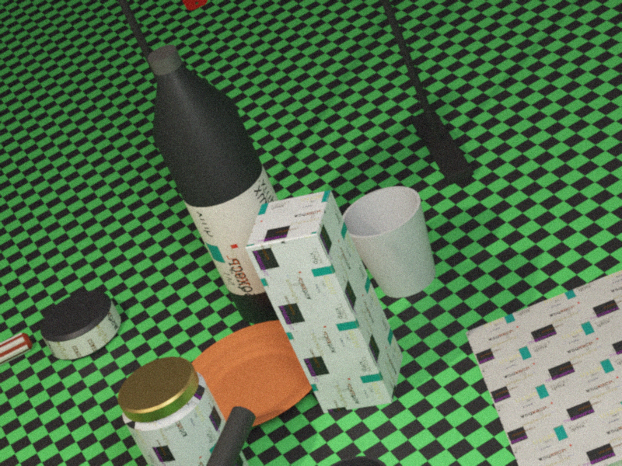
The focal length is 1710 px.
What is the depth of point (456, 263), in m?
1.76
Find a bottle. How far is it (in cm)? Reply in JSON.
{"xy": [213, 174], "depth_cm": 169.1}
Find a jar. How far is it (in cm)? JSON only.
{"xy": [172, 413], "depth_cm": 149.7}
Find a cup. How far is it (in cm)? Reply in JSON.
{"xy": [396, 248], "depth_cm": 169.7}
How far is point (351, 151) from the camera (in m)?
2.02
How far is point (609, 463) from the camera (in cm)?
141.8
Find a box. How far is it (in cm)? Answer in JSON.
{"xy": [325, 301], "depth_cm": 154.9}
